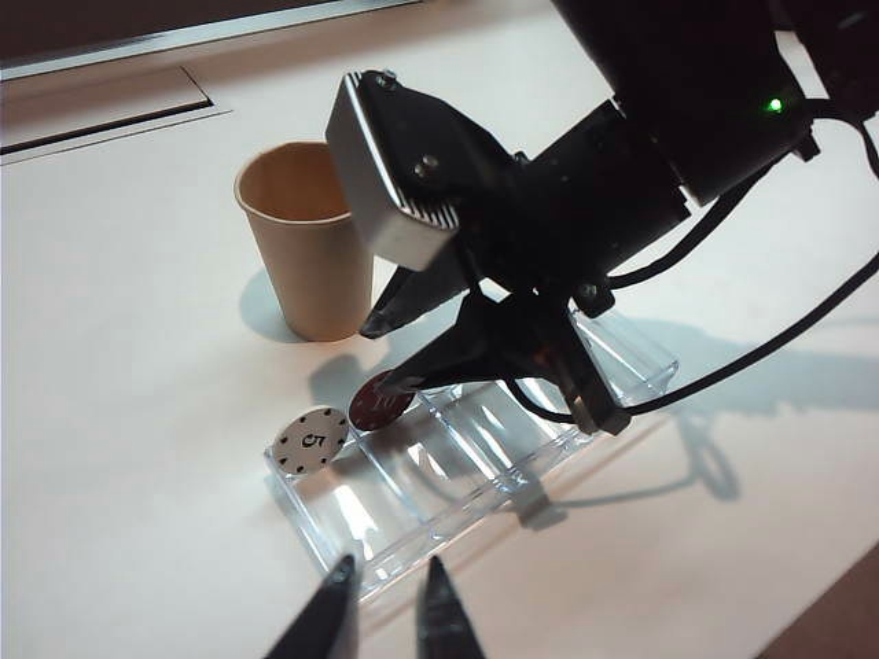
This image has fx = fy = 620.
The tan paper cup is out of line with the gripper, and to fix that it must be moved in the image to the right.
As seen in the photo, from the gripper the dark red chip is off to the left.
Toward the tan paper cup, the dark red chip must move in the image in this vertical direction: up.
